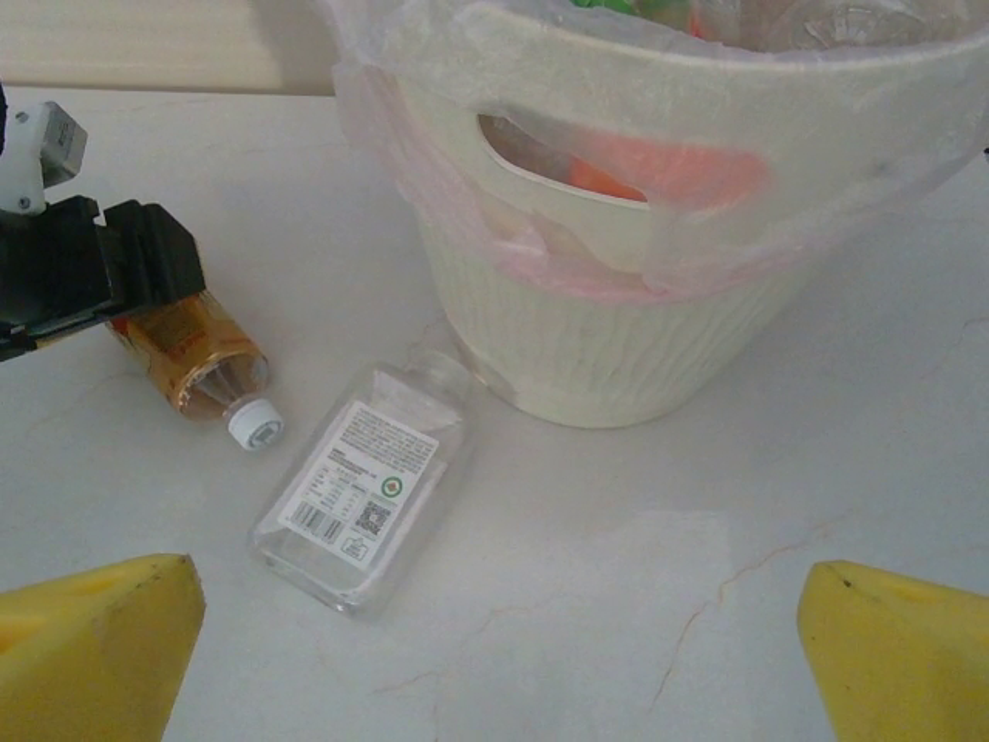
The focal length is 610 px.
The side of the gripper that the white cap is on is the left.
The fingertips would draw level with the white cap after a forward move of 265 mm.
